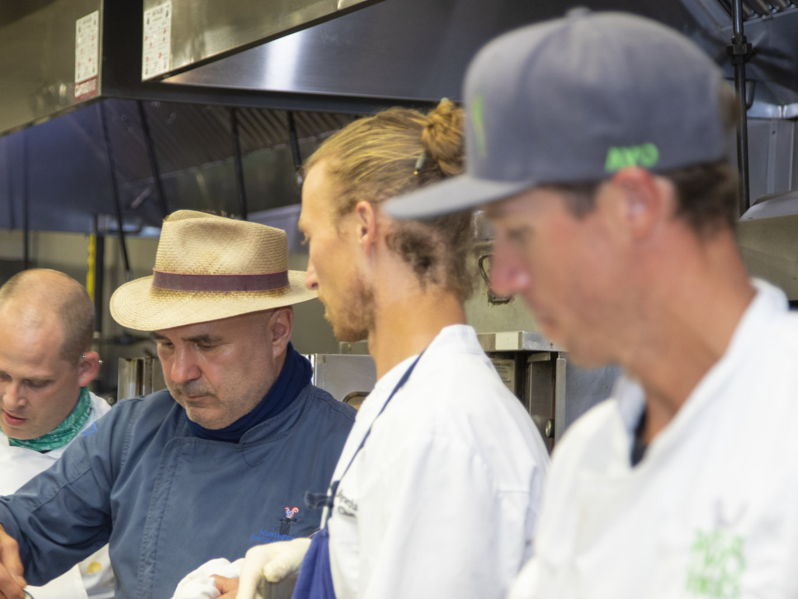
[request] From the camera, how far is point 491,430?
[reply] 250.7 centimeters or so.
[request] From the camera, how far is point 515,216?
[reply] 198.6 centimeters or so.
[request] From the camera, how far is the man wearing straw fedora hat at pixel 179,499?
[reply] 321.8 centimeters or so.
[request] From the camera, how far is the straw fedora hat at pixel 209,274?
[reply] 321.4 centimeters or so.
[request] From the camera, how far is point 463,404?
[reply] 250.6 centimeters or so.
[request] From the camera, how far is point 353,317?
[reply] 271.2 centimeters or so.
